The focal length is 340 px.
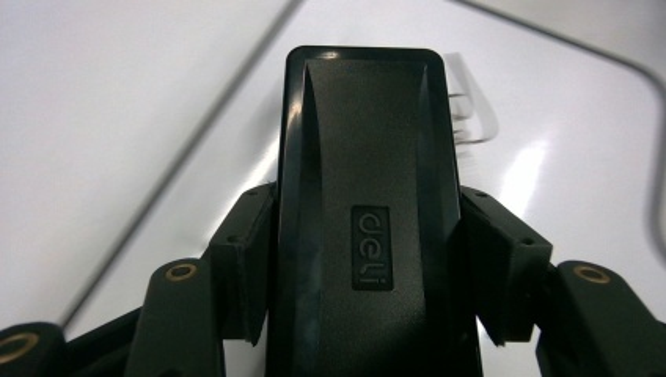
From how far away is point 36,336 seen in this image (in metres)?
0.05

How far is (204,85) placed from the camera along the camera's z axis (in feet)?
0.47

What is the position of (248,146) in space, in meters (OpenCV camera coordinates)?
(-0.032, -0.016, 0.131)

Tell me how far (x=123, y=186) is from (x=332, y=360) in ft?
0.34

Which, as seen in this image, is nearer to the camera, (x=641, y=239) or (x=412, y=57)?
(x=412, y=57)

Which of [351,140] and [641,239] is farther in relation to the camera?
[641,239]

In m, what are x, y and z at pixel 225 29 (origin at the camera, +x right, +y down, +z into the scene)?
(-0.049, -0.073, 0.154)

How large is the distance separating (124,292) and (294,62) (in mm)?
93

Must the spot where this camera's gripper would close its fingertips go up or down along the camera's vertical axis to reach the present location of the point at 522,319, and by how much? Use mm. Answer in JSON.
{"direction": "down", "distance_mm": 18}

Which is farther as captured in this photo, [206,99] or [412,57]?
[206,99]

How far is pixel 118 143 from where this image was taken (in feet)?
0.44

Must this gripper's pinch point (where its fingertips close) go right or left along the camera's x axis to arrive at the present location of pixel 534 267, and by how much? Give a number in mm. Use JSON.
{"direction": "right", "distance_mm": 28}

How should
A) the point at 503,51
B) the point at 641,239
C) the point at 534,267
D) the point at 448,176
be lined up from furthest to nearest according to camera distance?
the point at 503,51
the point at 641,239
the point at 448,176
the point at 534,267

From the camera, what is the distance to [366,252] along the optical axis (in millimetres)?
79

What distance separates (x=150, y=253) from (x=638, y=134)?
19.2 cm

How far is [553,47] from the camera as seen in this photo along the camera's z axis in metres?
0.15

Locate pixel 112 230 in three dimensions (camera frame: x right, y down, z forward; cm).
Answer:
(-8.0, 1.5, 12.3)

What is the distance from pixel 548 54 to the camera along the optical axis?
0.489 feet

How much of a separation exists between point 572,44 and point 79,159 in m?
0.21

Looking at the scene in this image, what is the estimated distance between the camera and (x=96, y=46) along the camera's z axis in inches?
5.88

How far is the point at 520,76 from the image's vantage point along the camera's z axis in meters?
0.14

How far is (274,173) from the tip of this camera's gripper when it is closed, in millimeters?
37

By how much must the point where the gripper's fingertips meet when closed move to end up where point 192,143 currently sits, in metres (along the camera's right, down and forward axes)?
(-0.064, -0.025, 0.018)

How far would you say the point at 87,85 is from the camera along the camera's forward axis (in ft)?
0.47

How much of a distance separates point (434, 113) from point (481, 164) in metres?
0.05

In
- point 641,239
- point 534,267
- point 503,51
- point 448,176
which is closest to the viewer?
point 534,267

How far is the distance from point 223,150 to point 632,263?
152 mm
